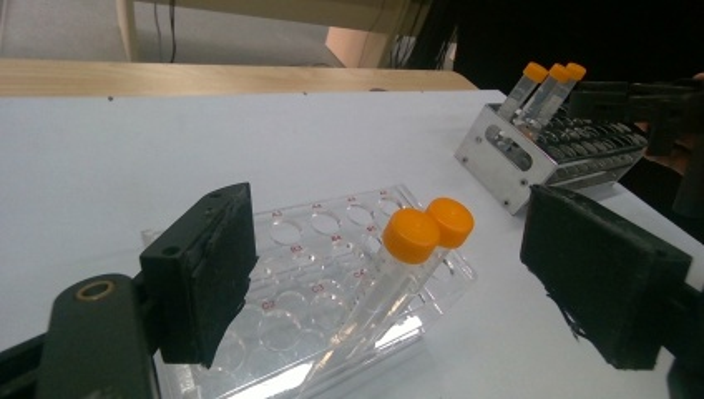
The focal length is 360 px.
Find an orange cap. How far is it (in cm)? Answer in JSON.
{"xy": [412, 231], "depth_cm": 13.8}
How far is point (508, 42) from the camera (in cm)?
125.6
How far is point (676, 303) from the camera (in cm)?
6.3
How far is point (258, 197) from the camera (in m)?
0.295
